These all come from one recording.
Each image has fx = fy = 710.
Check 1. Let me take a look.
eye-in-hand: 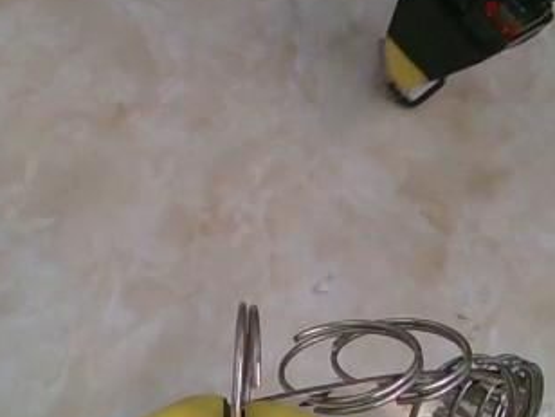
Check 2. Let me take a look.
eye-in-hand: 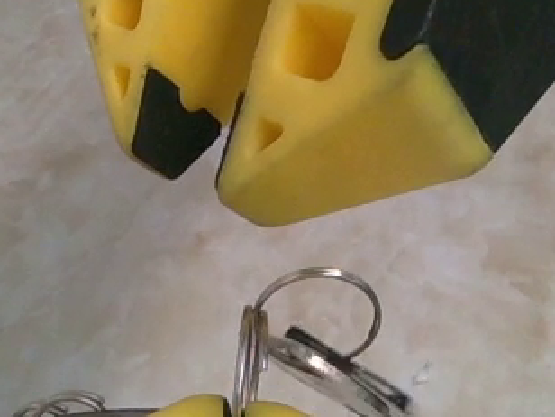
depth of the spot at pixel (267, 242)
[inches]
16.8
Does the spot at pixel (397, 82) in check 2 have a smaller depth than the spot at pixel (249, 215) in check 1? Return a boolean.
True
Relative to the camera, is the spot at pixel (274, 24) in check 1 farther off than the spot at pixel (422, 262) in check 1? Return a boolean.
True
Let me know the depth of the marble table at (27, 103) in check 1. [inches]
15.7
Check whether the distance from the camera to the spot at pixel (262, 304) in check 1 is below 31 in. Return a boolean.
True
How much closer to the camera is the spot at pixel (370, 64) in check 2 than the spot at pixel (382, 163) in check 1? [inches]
12.6
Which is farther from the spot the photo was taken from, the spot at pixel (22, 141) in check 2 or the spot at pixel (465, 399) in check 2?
spot at pixel (22, 141) in check 2
